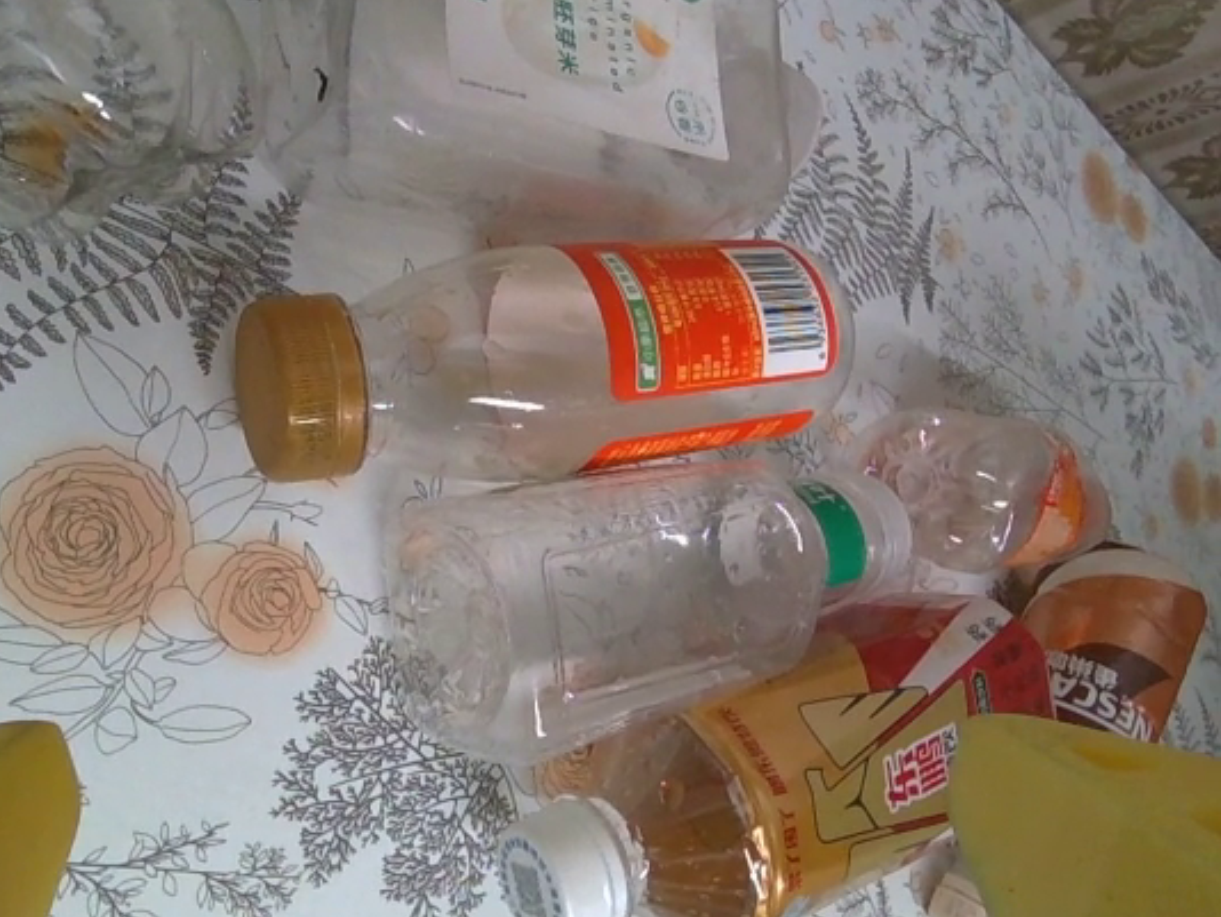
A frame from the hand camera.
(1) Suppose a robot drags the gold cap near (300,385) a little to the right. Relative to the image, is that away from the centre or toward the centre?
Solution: toward the centre
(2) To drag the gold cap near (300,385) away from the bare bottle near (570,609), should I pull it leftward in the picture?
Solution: yes
